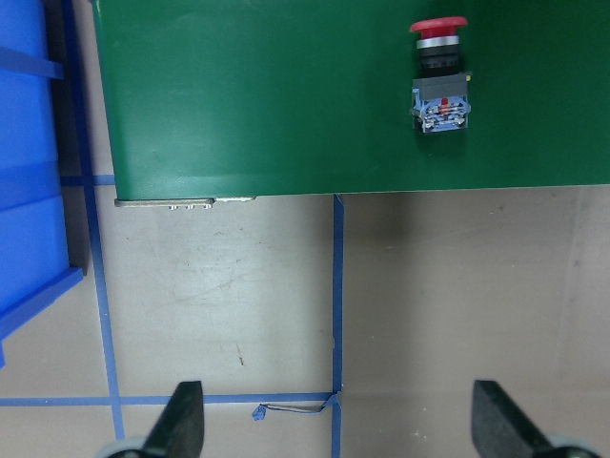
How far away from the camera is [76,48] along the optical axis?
39.4 centimetres

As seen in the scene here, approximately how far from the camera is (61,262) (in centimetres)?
42.1

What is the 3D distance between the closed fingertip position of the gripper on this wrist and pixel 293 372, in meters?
0.330

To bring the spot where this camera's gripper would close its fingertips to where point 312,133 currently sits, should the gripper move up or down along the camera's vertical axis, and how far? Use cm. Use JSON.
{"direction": "up", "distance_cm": 13.4}

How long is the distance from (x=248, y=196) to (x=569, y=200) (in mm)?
318

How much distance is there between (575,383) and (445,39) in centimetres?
39.9

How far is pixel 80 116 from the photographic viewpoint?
0.408 m

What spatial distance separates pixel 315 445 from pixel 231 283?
0.691 ft

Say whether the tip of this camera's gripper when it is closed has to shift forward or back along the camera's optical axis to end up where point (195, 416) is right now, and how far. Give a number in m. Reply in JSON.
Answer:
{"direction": "back", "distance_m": 0.024}

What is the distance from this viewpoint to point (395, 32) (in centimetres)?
33.3

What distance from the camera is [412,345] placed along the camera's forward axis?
47.1cm

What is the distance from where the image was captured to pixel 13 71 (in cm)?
32.5

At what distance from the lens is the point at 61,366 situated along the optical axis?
0.468 metres

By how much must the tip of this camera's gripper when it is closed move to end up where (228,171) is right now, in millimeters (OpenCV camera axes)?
(-76, -105, 193)

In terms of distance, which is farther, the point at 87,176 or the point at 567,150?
the point at 87,176

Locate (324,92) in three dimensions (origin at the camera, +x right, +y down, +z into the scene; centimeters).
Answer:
(1.3, -10.7, 34.2)

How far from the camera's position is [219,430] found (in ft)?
1.608

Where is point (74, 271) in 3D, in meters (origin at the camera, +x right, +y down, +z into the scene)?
(-0.226, 0.039, 0.429)

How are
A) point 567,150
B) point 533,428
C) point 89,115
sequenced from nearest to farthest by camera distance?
point 533,428 < point 567,150 < point 89,115

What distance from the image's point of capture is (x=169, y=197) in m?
0.356

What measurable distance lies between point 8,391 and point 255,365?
0.881 feet

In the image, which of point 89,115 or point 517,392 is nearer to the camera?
point 89,115

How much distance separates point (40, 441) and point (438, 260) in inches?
18.80

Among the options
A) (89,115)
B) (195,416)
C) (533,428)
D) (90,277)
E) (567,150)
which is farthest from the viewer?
(90,277)

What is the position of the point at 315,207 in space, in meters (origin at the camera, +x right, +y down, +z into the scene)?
(0.007, -0.023, 0.434)

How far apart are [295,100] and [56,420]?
16.95 inches
